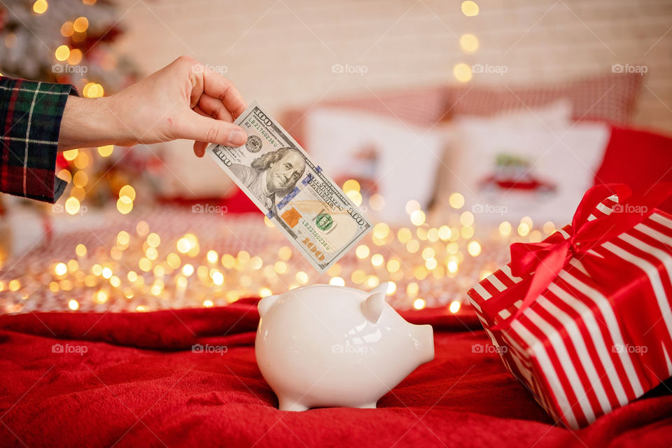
### how far is it the spot at <520, 258> to the white piggy bank located at <336, 346>
Give it in inches. Return JSON.
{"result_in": 7.2}

### For this image, determine the depth of the white piggy bank located at <336, 346>. Give it in inches. Return JSON.
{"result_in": 22.8}

### Does the spot at <54, 328> appear closer to the camera than the spot at <520, 258> in this picture? Return JSON.
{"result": false}

### need distance the spot at <101, 106> to the spot at <201, 337>
Give it in inches. Return JSON.
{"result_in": 11.1}

